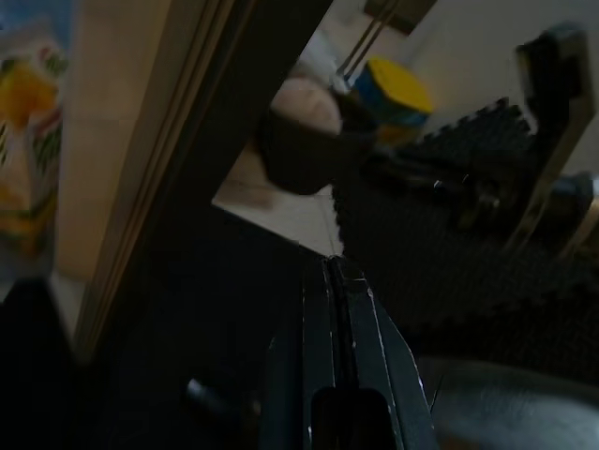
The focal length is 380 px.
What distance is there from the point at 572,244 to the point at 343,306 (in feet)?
0.786

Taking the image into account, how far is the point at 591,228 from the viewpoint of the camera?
0.759 ft

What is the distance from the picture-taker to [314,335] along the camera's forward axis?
0.247 feet

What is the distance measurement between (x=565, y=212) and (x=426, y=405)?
230 millimetres

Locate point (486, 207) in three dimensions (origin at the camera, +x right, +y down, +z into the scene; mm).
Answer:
(125, -12, 246)

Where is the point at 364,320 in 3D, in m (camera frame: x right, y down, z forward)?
(0.014, 0.020, 0.078)

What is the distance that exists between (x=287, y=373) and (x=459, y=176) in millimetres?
224

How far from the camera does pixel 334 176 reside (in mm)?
288

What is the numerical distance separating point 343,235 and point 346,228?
0.075ft

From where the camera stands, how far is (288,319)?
0.083m

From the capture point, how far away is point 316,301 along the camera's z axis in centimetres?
8.5

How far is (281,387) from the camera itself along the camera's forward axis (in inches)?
2.69

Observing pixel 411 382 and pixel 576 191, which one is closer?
pixel 411 382

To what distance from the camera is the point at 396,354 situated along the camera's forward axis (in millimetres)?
73

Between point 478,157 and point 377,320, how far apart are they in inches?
8.41

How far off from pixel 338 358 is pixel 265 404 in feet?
0.054

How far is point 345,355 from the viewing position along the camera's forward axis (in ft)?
0.236

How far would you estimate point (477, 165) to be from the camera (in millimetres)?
249

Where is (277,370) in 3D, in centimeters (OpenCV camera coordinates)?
(-0.4, 2.8, 7.1)
